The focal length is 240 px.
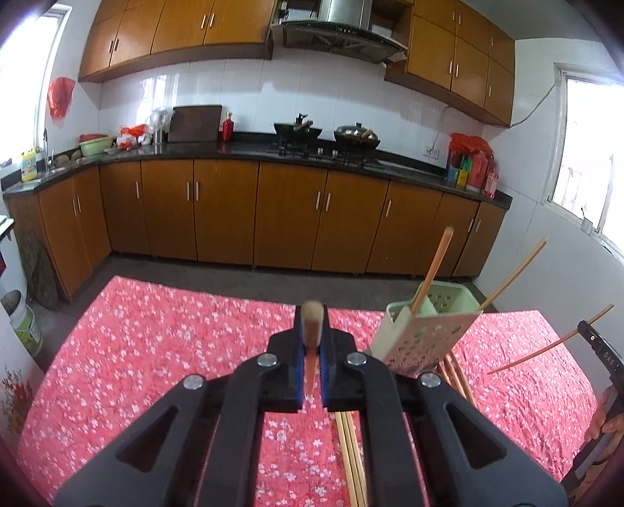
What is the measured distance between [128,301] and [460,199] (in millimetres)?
1823

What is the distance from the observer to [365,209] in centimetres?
141.3

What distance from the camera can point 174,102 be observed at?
139.2cm

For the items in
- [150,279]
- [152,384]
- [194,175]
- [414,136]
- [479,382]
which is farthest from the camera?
[414,136]

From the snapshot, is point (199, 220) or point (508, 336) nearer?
point (508, 336)

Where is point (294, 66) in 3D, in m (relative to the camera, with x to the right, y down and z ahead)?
(-0.126, -1.404, 1.379)

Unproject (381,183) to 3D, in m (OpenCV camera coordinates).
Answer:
(0.417, -0.422, 1.335)

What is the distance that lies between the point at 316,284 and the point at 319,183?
0.66 metres

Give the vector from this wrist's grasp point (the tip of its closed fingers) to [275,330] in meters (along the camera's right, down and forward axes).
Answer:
(-0.058, 0.090, 0.246)

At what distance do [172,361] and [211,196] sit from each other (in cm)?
117.0

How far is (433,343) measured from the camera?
0.29m

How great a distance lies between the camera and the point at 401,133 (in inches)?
66.88

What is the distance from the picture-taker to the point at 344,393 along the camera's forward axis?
66mm

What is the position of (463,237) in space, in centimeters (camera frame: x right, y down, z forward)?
(117.5, -13.4, 157.4)

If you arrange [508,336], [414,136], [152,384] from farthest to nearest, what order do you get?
1. [414,136]
2. [508,336]
3. [152,384]

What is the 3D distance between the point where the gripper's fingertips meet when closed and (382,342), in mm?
222

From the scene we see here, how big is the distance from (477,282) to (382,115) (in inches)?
66.76

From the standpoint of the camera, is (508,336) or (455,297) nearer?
(455,297)

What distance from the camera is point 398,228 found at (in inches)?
58.95

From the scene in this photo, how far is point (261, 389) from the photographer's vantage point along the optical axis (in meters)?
0.07

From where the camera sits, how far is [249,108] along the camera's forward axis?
1517 millimetres

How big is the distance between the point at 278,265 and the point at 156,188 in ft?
3.08

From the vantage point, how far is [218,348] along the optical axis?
323 mm

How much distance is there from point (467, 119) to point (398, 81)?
826 mm

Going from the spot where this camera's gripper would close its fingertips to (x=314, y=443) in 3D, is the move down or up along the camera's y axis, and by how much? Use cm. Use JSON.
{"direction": "down", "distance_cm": 19.2}

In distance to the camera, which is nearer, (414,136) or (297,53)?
(297,53)

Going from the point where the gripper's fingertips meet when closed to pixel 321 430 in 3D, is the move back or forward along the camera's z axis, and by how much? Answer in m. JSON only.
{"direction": "forward", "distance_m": 0.109}
